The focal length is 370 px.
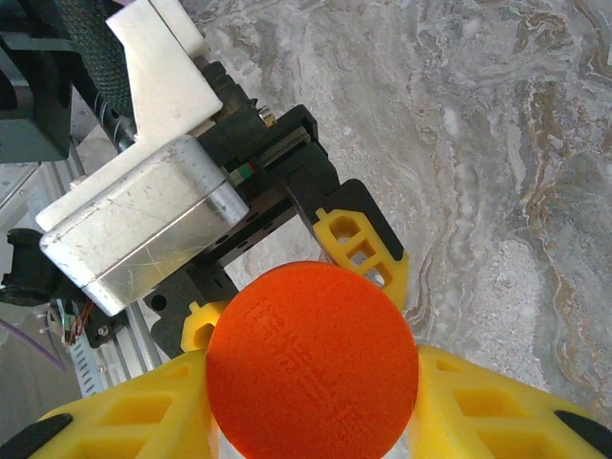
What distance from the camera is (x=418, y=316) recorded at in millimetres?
359

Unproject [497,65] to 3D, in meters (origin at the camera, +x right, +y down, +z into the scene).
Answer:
(0.196, -0.170, 0.381)

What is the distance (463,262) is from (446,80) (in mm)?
198

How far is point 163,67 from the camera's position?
84 mm

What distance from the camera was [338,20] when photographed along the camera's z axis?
1.575 feet

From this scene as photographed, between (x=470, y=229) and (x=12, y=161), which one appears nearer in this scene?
(x=12, y=161)

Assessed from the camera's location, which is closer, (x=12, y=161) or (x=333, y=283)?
(x=333, y=283)

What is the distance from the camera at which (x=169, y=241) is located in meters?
0.082

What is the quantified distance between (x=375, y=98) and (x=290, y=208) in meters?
0.310

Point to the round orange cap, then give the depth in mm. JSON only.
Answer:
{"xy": [310, 368], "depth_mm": 82}

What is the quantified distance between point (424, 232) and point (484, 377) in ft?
1.027

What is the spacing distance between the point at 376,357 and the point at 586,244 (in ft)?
1.058

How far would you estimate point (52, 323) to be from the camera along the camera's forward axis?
56.9 centimetres

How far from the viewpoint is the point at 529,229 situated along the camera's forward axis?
1.103 feet

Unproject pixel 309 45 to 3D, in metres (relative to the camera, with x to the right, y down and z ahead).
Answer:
(0.003, -0.244, 0.491)

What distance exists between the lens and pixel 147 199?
8.0cm

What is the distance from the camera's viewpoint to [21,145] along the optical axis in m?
0.179

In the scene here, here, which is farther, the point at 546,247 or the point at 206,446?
the point at 546,247
